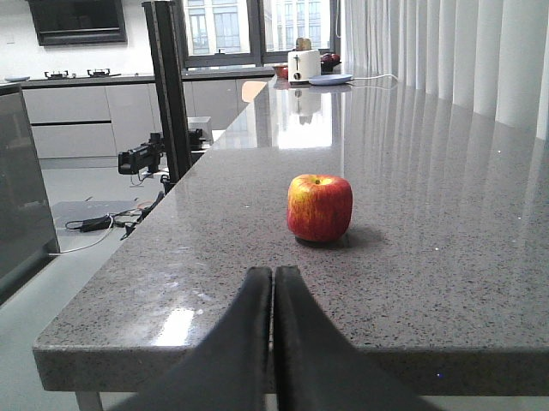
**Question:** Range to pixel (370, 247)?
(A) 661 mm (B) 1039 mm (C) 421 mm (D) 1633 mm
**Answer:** (C)

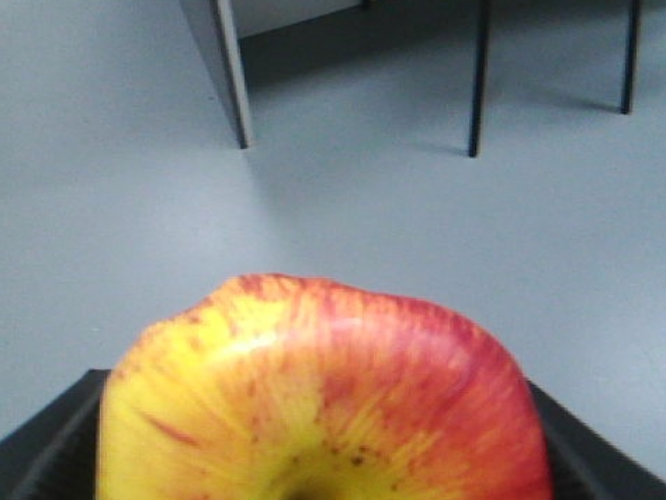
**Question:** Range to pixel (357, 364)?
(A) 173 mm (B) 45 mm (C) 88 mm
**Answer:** (C)

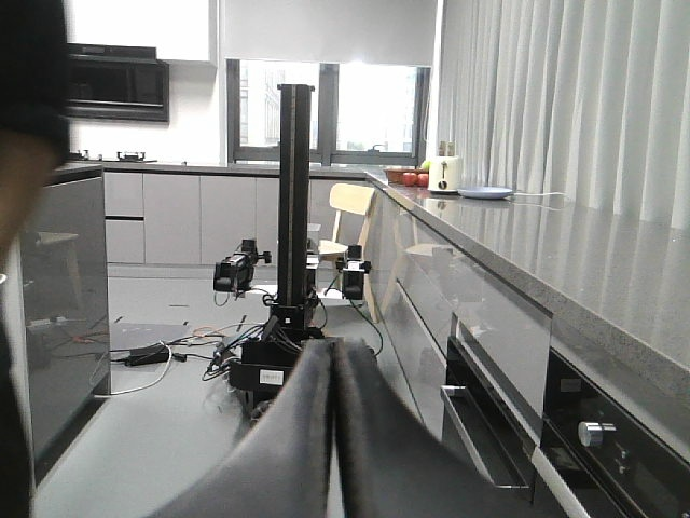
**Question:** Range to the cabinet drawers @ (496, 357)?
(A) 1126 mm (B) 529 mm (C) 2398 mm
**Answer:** (A)

